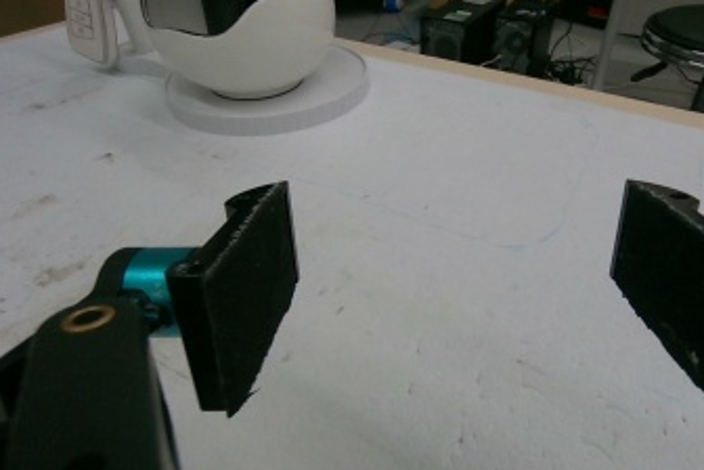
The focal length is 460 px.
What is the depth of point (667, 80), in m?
1.991
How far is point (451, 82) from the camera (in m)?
0.405
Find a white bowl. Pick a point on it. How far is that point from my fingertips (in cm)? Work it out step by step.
Where the fingertips would meet: at (454, 261), depth ~ 11.2 cm
White bowl: at (250, 61), depth ~ 30.8 cm
Ahead = object depth - fingertip depth = 30.8 - 11.2 = 19.6 cm
Right of the fingertips ~ -12.3 cm
Down from the fingertips ~ -12.4 cm
Total distance = sqrt(ahead**2 + right**2 + down**2) = sqrt(19.6**2 + (-12.3)**2 + (-12.4)**2) = 26.3 cm
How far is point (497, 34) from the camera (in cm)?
164.0
